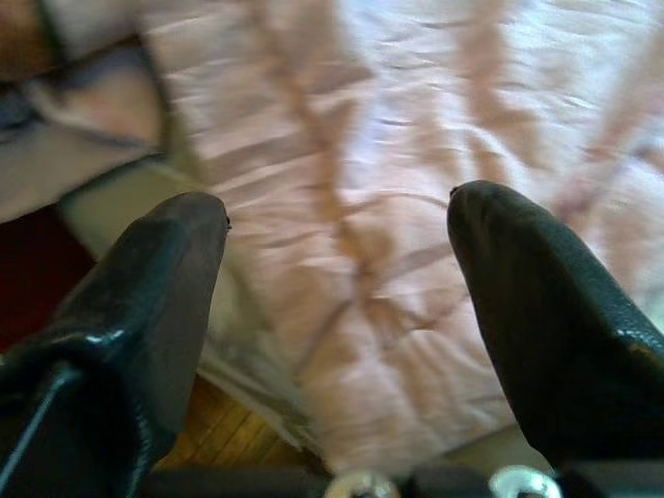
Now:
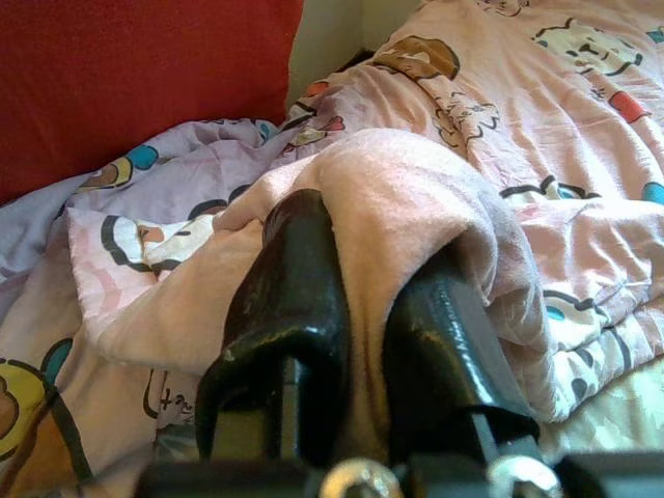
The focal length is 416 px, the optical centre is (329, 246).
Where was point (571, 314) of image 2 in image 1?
out of view
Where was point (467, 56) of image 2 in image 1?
out of view
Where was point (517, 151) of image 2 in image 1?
out of view
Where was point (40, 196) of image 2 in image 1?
out of view
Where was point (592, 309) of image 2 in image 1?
out of view
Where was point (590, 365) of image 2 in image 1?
out of view
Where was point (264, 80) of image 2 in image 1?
out of view
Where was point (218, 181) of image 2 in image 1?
out of view
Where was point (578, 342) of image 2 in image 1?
out of view
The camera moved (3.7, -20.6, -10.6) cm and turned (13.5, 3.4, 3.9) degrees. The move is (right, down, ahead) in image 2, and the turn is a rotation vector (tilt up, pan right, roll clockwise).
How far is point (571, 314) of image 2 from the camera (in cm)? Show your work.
Match in image 1: out of view, so can't triangulate
Estimated depth ≈ 38.0 cm
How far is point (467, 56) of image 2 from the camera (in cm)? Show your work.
Match in image 1: out of view, so can't triangulate
Estimated depth ≈ 74.8 cm
